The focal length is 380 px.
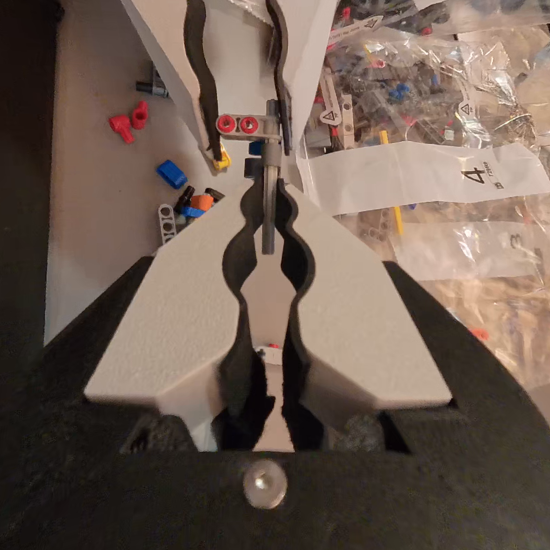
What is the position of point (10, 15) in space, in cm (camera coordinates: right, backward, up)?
(-12.1, -15.4, 11.9)

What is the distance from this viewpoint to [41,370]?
70 millimetres

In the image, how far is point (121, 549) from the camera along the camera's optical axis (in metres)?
0.048

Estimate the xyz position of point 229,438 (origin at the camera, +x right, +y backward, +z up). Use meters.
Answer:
(-0.022, -0.194, -0.075)

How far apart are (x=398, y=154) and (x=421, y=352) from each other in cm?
18.4

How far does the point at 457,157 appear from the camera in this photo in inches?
9.73

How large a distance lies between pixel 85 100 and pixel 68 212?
0.062 metres

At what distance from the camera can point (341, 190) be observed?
0.225m

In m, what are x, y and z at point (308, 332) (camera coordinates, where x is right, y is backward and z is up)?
(0.007, -0.078, -0.010)

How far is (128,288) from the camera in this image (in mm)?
86

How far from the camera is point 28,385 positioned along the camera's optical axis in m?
0.068

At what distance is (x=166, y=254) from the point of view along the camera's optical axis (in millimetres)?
95

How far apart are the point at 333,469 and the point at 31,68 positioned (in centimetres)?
19.9

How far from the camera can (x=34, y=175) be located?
157 mm

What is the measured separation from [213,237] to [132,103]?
0.457 ft

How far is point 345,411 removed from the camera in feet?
0.238
